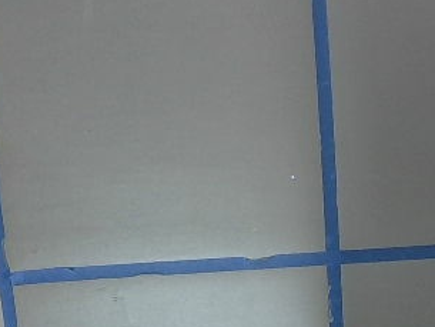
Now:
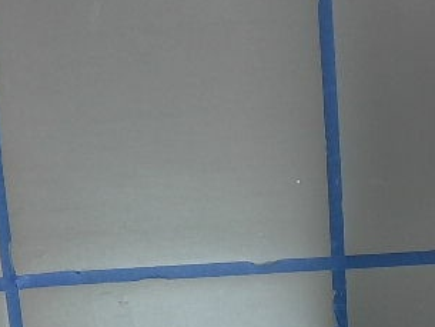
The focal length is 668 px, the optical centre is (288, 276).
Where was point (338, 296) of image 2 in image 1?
[334, 291]
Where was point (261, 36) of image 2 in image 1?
[255, 30]
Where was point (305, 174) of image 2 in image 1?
[300, 169]
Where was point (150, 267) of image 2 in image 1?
[145, 263]
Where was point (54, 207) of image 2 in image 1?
[48, 203]
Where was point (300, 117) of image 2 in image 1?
[294, 112]
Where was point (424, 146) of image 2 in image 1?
[419, 140]
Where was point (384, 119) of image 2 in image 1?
[379, 113]
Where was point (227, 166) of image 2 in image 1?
[221, 161]
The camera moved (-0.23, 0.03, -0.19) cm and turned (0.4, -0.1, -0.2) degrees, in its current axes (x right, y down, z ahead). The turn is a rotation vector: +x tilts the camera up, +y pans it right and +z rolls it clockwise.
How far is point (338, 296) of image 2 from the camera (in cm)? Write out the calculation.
Match in image 1: (334, 291)
Lens distortion: small
Corrected for the turn = (334, 291) rotated by (-0.4, 0.1, 0.2) degrees = (335, 296)
Disparity in x = 335 - 338 = -3 px, too small to triangulate
Depth by eye ≈ 48.5 cm
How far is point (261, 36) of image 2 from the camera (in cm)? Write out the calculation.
Match in image 1: (255, 30)
Lens distortion: small
Corrected for the turn = (255, 30) rotated by (-0.4, 0.1, 0.2) degrees = (257, 35)
Disparity in x = 257 - 261 = -4 px, too small to triangulate
Depth by eye ≈ 46.2 cm
